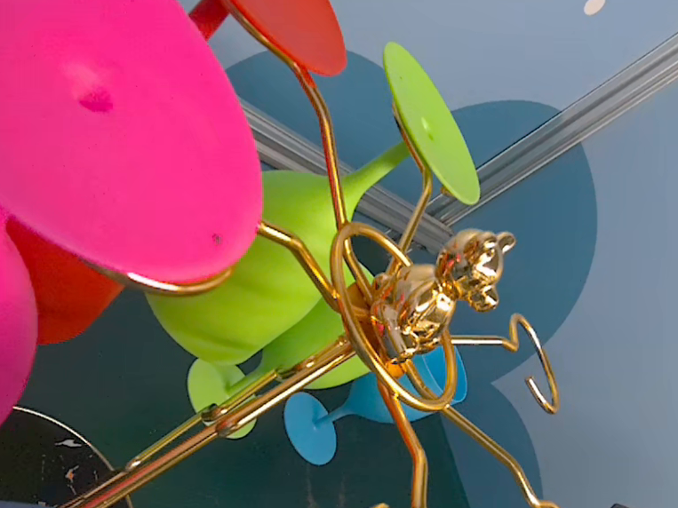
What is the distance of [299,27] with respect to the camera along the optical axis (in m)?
0.212

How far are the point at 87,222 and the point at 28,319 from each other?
0.274 feet

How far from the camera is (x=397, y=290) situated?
20.4 centimetres

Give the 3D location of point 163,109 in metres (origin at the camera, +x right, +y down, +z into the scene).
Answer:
(-0.032, -0.023, 0.128)

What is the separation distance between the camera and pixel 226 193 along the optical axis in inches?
5.14

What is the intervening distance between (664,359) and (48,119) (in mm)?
782

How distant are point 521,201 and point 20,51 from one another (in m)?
0.839

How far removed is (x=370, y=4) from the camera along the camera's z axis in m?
0.621

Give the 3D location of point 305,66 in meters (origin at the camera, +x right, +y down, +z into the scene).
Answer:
(-0.009, -0.051, 0.206)

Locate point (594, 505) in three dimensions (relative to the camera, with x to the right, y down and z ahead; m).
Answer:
(0.347, 0.317, 0.727)

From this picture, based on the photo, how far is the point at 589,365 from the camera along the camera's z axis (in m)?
0.773

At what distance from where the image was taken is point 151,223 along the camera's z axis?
0.111 m

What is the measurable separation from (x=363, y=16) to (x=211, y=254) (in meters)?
0.555

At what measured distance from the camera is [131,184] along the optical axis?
0.112 m

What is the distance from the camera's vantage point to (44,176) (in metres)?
0.099

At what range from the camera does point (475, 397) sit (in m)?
0.865
